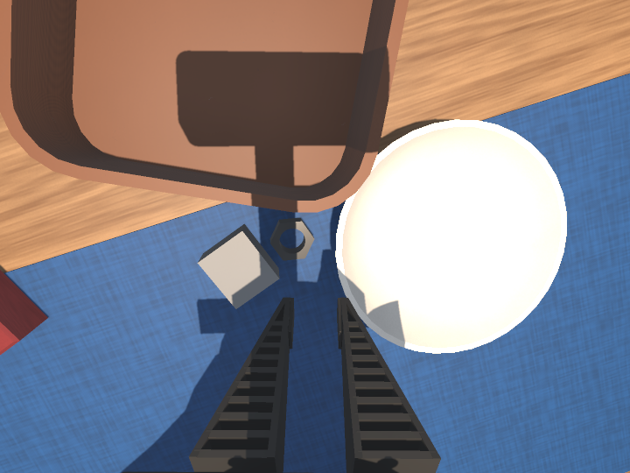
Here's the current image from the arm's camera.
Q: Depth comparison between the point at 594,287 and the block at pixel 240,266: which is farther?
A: The point at 594,287 is more distant.
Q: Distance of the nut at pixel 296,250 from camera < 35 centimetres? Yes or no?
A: Yes.
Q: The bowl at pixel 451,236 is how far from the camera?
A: Around 21.9 centimetres.
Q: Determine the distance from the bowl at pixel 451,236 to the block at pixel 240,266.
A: Estimated: 11.2 centimetres.
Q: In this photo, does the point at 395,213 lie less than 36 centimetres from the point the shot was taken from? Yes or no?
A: Yes.
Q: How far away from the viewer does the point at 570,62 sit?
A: Depth: 21.1 centimetres.
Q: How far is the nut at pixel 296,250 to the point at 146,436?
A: Just about 13.8 centimetres.
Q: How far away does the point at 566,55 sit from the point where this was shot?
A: 21.0 centimetres or so.
